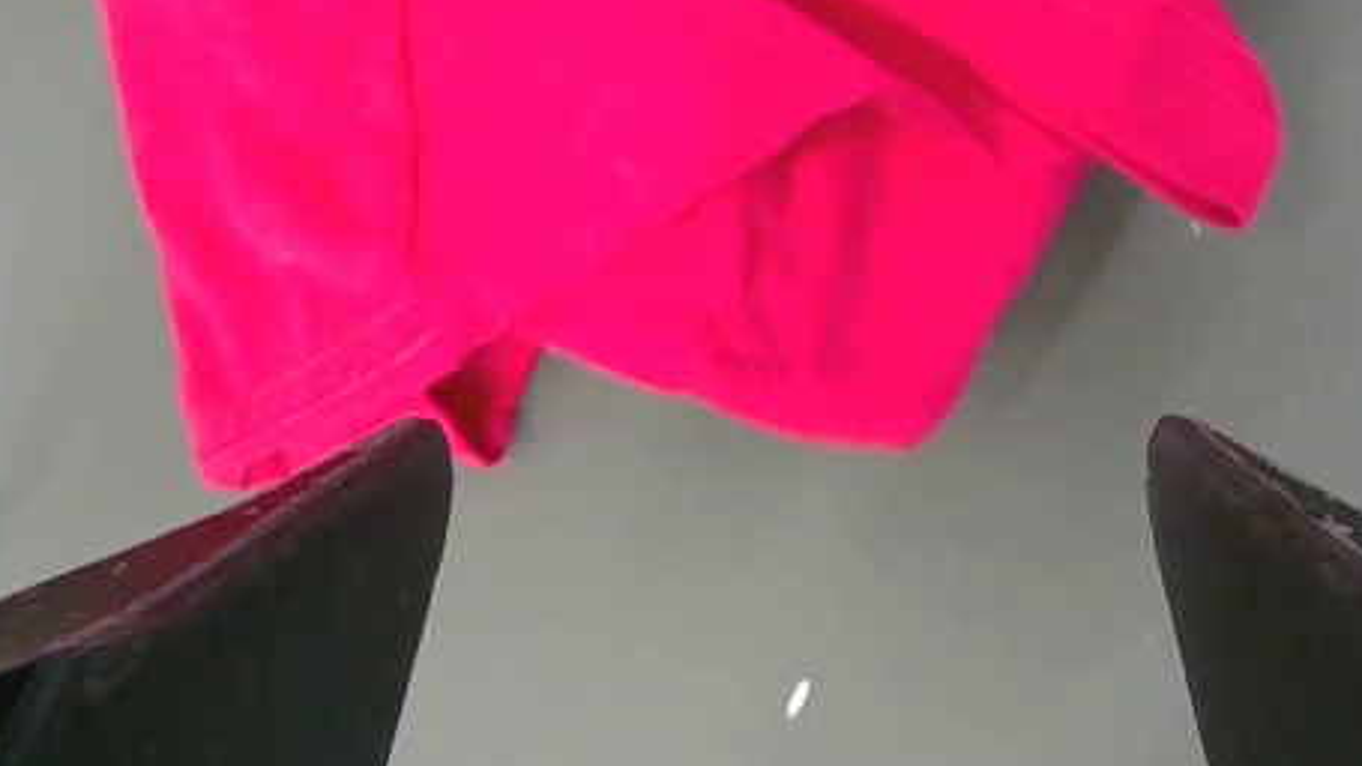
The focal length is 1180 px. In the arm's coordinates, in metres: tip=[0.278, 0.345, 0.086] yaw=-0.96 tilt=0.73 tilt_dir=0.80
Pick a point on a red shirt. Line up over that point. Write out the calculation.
Red shirt: at (707, 10)
Going straight down, the gripper lands at: (844, 367)
Gap right in the image ≈ -0.022 m
Gap up in the image ≈ 0.056 m
Image right, in the arm's axes = (cos(yaw), sin(yaw)) = (cos(-0.96), sin(-0.96)) = (0.574, -0.819)
Image up, in the arm's axes = (-sin(yaw), cos(yaw)) = (0.819, 0.574)
Move = gap right × image right + gap up × image up = -0.022 × (0.574, -0.819) + 0.056 × (0.819, 0.574) = (0.033, 0.050) m
Goal = tip + move = (0.278, 0.345) + (0.033, 0.050) = (0.311, 0.395) m
Length of the move = √(0.033² + 0.050²) = 0.060 m
Lined up to begin with (within 0.02 m)? 0.060 ≥ 0.02, so no
